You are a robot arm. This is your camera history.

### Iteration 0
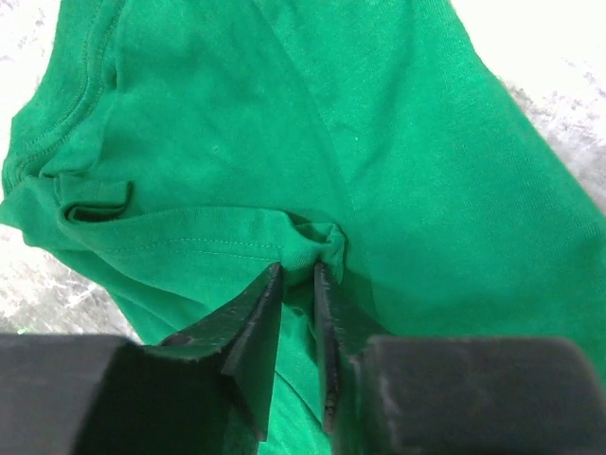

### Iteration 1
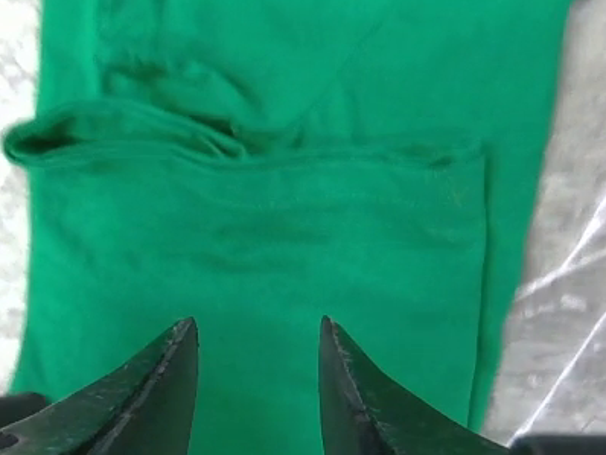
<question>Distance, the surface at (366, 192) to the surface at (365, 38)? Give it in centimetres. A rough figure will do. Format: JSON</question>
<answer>{"value_cm": 6}</answer>
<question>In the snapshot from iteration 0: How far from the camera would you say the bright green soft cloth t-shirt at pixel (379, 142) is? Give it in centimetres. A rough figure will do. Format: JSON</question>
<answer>{"value_cm": 12}</answer>
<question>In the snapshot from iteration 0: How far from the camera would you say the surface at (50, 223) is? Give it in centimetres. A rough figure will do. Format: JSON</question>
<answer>{"value_cm": 19}</answer>
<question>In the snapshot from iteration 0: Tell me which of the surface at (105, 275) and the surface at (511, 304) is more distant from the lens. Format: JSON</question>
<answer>{"value": "surface at (105, 275)"}</answer>
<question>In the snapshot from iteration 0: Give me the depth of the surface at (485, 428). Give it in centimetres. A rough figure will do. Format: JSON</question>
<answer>{"value_cm": 3}</answer>
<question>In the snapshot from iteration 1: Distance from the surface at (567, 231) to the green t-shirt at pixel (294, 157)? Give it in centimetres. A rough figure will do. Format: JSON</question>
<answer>{"value_cm": 11}</answer>
